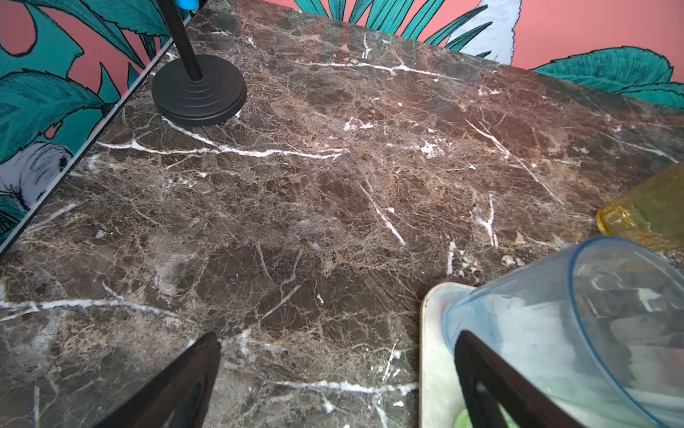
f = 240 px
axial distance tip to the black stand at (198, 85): 0.278m.
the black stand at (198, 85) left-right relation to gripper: Left.
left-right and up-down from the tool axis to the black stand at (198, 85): 0.169m to the left; 0.079m up.
